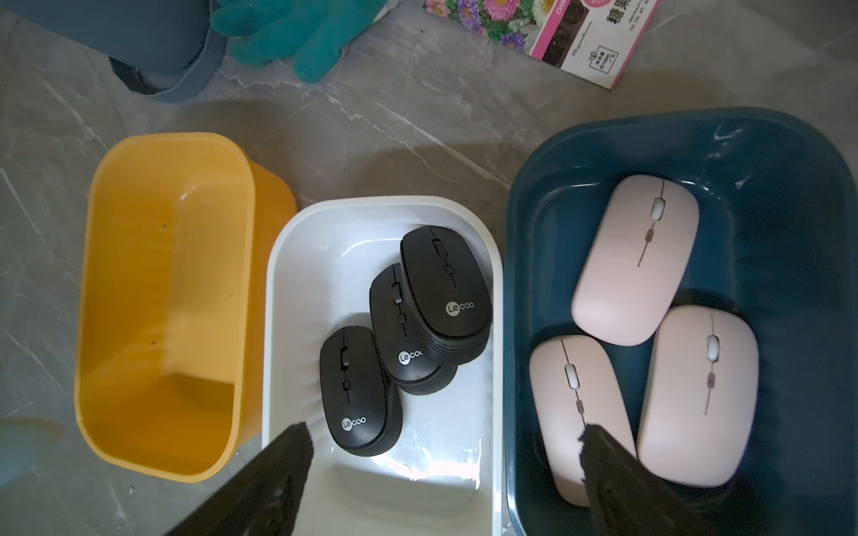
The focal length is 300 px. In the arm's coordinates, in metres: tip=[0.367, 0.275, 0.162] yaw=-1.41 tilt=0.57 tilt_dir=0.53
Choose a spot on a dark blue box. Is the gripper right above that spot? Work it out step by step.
Dark blue box: pixel (515, 278)
Going straight down, the gripper lands at: (473, 359)
Gap right in the picture ≈ 0.027 m
Gap up in the picture ≈ 0.050 m
Picture right, in the arm's axes = (cos(yaw), sin(yaw)) = (cos(-1.41), sin(-1.41)) = (0.160, -0.987)
Picture up, in the arm's axes = (-sin(yaw), cos(yaw)) = (0.987, 0.160)
Move = gap right × picture right + gap up × picture up = 0.027 × (0.160, -0.987) + 0.050 × (0.987, 0.160) = (0.054, -0.019) m
Goal = tip + move = (0.367, 0.275) + (0.054, -0.019) = (0.421, 0.256) m
Length of the move = √(0.054² + (-0.019)²) = 0.057 m
Lined up (within 0.02 m)? 0.057 ≥ 0.02, so no
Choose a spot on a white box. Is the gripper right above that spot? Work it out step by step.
White box: pixel (274, 324)
Going straight down, the gripper lands at: (473, 359)
Gap right in the picture ≈ -0.137 m
Gap up in the picture ≈ 0.019 m
Picture right, in the arm's axes = (cos(yaw), sin(yaw)) = (cos(-1.41), sin(-1.41)) = (0.160, -0.987)
Picture up, in the arm's axes = (-sin(yaw), cos(yaw)) = (0.987, 0.160)
Move = gap right × picture right + gap up × picture up = -0.137 × (0.160, -0.987) + 0.019 × (0.987, 0.160) = (-0.003, 0.138) m
Goal = tip + move = (0.367, 0.275) + (-0.003, 0.138) = (0.364, 0.413) m
Length of the move = √((-0.003)² + 0.138²) = 0.138 m
Lined up (within 0.02 m)? 0.138 ≥ 0.02, so no
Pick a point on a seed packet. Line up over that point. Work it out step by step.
Seed packet: pixel (571, 37)
Going straight down, the gripper lands at: (473, 359)
Gap right in the picture ≈ 0.074 m
Gap up in the picture ≈ 0.231 m
Picture right, in the arm's axes = (cos(yaw), sin(yaw)) = (cos(-1.41), sin(-1.41)) = (0.160, -0.987)
Picture up, in the arm's axes = (-sin(yaw), cos(yaw)) = (0.987, 0.160)
Move = gap right × picture right + gap up × picture up = 0.074 × (0.160, -0.987) + 0.231 × (0.987, 0.160) = (0.240, -0.036) m
Goal = tip + move = (0.367, 0.275) + (0.240, -0.036) = (0.607, 0.239) m
Length of the move = √(0.240² + (-0.036)²) = 0.243 m
Lined up to begin with (within 0.02 m)? 0.243 ≥ 0.02, so no
